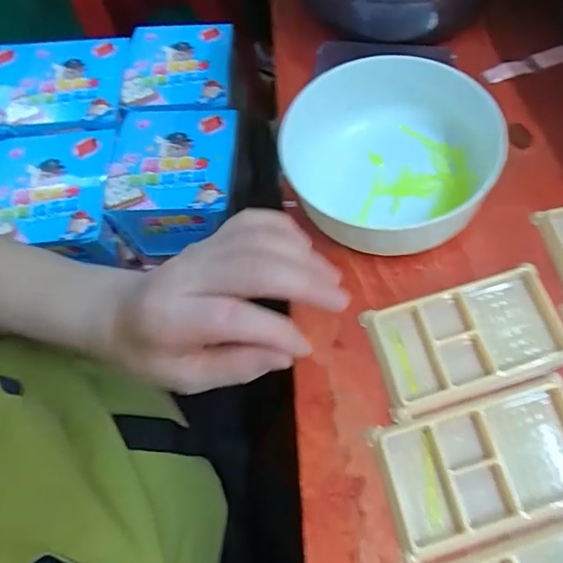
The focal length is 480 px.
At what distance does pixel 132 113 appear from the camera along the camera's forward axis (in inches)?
26.38

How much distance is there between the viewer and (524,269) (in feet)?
1.121

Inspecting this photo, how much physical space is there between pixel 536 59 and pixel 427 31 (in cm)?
11.1

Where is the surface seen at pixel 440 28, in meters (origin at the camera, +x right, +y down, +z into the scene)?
(0.158, -0.251, 0.440)

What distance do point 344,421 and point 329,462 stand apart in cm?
2.7

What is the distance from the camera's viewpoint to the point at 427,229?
1.045 ft

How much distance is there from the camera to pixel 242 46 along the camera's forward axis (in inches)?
50.24

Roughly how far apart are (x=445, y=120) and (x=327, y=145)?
0.105 meters

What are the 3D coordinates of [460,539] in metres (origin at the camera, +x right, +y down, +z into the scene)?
(0.108, 0.153, 0.286)

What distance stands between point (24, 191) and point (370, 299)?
0.485 m

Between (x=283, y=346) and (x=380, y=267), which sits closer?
(x=283, y=346)

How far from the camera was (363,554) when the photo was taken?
0.995 feet

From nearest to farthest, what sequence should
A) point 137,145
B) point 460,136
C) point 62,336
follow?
point 62,336 → point 460,136 → point 137,145

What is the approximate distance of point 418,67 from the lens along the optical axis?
0.366m

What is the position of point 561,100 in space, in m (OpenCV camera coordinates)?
(0.264, -0.170, 0.407)

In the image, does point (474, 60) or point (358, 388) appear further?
point (474, 60)

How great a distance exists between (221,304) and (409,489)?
6.99 inches

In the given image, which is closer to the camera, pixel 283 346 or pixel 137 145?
pixel 283 346

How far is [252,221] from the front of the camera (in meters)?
0.273

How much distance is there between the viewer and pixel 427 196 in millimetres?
381

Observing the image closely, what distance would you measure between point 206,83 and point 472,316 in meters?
0.510

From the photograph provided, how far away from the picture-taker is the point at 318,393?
0.343m

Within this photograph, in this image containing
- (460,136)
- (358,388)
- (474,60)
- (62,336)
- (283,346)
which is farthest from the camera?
(474,60)
